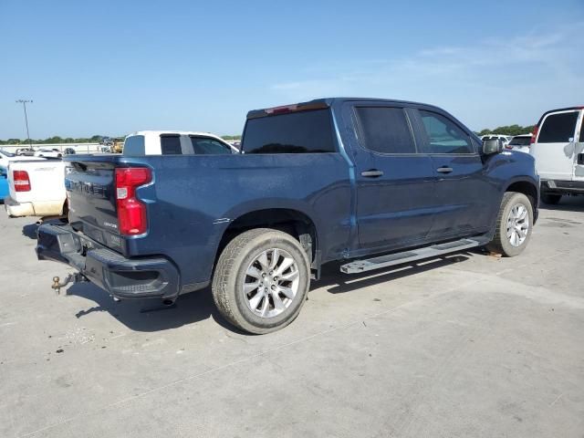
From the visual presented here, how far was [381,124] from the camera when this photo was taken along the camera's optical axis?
4.60 metres

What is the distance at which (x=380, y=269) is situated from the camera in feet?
18.3

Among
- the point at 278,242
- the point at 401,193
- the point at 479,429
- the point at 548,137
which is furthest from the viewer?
the point at 548,137

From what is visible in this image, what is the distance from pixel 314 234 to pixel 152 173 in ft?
5.11

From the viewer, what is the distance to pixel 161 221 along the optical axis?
317 centimetres

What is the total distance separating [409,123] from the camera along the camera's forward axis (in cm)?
484

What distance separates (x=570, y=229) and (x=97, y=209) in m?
7.83

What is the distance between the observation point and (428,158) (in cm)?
486

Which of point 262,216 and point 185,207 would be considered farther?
point 262,216

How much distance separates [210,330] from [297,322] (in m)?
0.74

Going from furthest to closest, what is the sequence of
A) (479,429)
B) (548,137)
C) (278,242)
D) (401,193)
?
(548,137) > (401,193) > (278,242) > (479,429)

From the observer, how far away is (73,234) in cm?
400

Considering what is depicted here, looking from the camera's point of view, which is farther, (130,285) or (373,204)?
(373,204)

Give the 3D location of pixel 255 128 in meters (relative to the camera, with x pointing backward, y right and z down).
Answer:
(-5.29, -0.41, -1.03)

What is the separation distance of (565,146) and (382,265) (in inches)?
302

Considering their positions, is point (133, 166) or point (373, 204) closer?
point (133, 166)

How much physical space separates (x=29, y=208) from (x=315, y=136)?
4.85 metres

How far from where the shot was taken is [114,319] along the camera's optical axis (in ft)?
13.6

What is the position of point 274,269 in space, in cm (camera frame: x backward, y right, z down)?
(-381, -15, 41)

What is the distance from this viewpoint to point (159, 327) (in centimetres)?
399

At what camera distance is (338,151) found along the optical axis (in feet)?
13.8

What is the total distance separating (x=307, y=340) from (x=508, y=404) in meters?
1.48

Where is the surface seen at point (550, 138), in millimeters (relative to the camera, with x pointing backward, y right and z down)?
(-10273, 5696, -1778)
